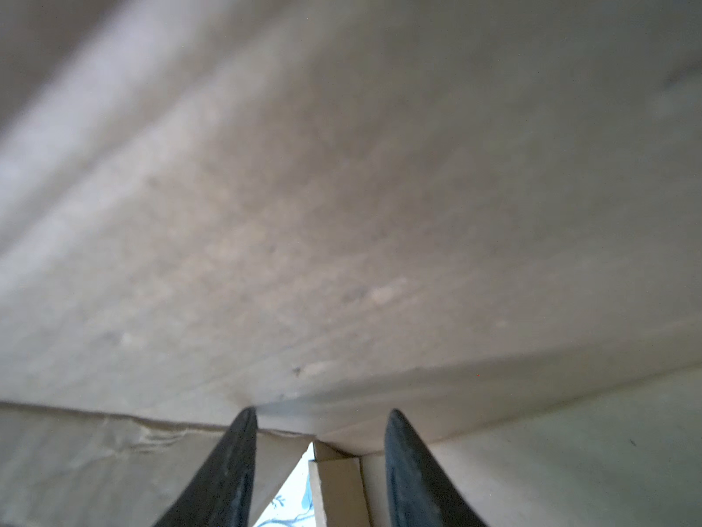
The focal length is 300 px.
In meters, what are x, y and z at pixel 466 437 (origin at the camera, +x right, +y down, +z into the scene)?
(0.065, 0.094, 0.181)

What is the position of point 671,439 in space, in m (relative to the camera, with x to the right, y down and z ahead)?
(0.144, 0.074, 0.153)

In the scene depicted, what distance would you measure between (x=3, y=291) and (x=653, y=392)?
23.9 cm

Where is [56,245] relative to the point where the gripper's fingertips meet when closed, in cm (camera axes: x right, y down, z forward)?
(-3.2, -5.1, -5.6)

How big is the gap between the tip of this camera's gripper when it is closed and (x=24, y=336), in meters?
0.076

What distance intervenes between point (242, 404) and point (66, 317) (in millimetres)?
65

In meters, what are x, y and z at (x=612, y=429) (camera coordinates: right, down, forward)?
(0.126, 0.075, 0.161)

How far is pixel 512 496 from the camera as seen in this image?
16.3 cm

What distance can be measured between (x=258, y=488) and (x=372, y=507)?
0.321 ft

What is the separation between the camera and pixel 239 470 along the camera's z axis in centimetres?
7.0

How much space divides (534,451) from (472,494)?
0.039 metres

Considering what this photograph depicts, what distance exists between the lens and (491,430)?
178mm

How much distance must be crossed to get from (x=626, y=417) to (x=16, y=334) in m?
0.232

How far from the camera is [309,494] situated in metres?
0.198

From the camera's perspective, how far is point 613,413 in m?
0.163

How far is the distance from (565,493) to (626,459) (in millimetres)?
31

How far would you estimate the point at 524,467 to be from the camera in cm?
16.6

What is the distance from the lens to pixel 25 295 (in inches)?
1.70

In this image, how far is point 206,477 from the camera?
6.2cm

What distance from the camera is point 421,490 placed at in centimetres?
6.9
